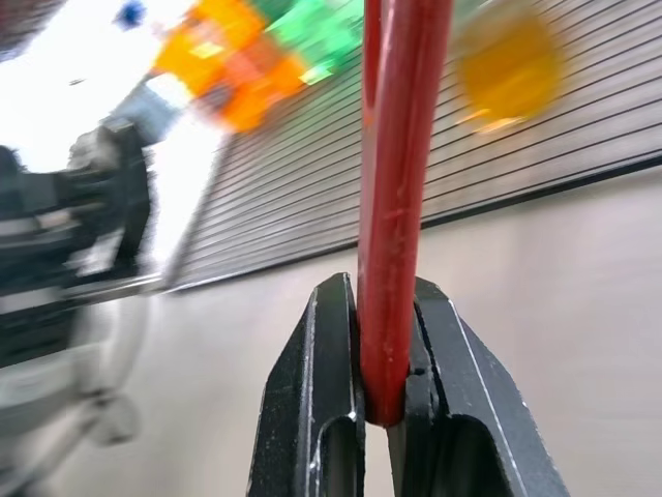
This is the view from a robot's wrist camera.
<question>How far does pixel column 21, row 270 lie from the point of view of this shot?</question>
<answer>170 mm.</answer>
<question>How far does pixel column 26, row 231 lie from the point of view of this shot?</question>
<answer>175 mm.</answer>
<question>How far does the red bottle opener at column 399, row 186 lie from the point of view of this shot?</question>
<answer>55 mm.</answer>
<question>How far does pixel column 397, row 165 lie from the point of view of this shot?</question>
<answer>54 mm.</answer>
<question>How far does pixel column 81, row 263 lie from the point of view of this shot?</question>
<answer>180 mm.</answer>
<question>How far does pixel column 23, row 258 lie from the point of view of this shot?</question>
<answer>171 mm.</answer>
